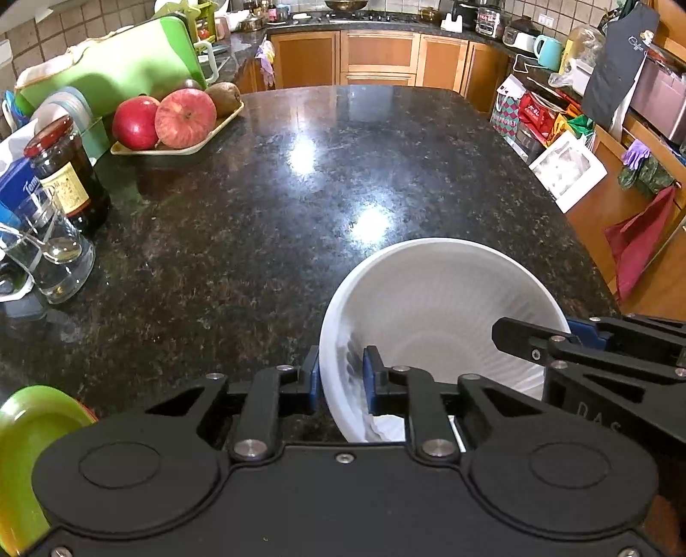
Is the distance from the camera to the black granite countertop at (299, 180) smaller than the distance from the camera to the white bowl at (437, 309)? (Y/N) N
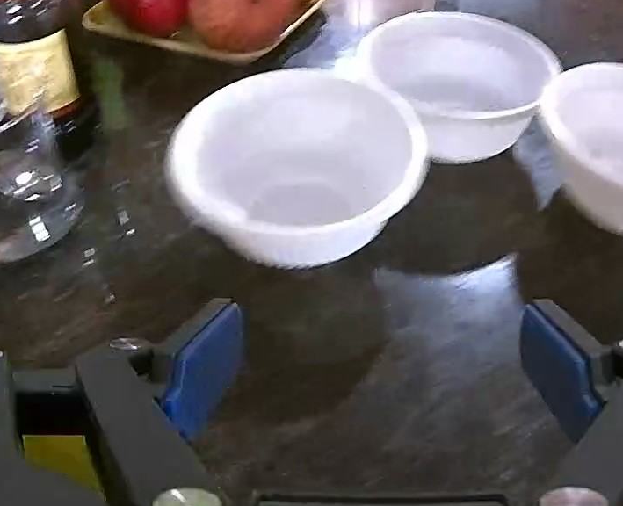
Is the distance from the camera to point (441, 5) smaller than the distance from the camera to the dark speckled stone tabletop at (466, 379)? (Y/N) N
